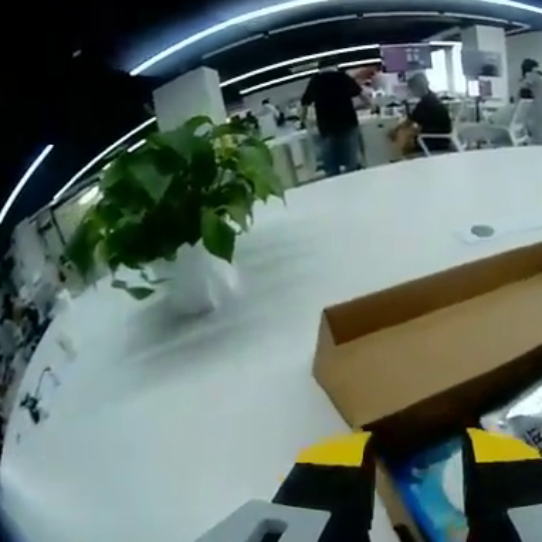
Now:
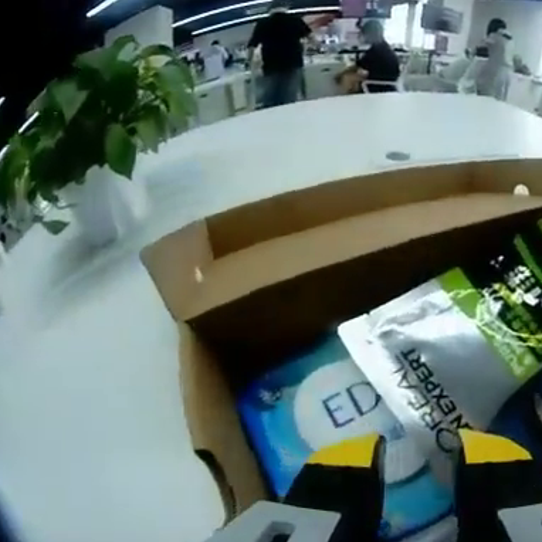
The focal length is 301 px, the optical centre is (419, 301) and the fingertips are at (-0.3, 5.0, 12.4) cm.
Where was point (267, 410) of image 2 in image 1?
[416, 483]
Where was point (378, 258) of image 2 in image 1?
[510, 363]
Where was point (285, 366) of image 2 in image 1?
[435, 448]
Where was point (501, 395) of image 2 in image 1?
out of view
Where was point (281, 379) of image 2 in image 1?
[430, 458]
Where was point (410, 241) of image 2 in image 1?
[535, 348]
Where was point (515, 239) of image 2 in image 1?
out of view
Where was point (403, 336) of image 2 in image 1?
[528, 419]
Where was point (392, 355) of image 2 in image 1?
[520, 434]
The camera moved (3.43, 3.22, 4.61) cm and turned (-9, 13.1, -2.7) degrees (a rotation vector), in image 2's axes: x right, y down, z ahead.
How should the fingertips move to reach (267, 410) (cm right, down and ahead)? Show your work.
In image 1: (416, 483)
Lens distortion: too large to triangulate
Depth ~ 13.8 cm
Right of the camera ~ -8.1 cm
Down from the camera ~ 5.8 cm
From the fingertips = (right, down, depth) - fingertips = (-8.1, 5.8, 13.8) - (-0.3, 5.0, 12.4) = (-7.8, 0.8, 1.4) cm
Between the fingers? no
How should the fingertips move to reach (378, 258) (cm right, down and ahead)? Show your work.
In image 1: (510, 363)
Lens distortion: too large to triangulate
Depth ~ 14.9 cm
Right of the camera = (x - centre x) * depth / focal length = (378 - 419) * 14.9 / 301 = -2.0 cm
Down from the camera = (y - centre y) * depth / focal length = (258 - 301) * 14.9 / 301 = -2.1 cm
From the fingertips = (right, down, depth) - fingertips = (-2.0, -2.1, 14.9) - (-0.3, 5.0, 12.4) = (-1.7, -7.1, 2.5) cm
Between the fingers? no
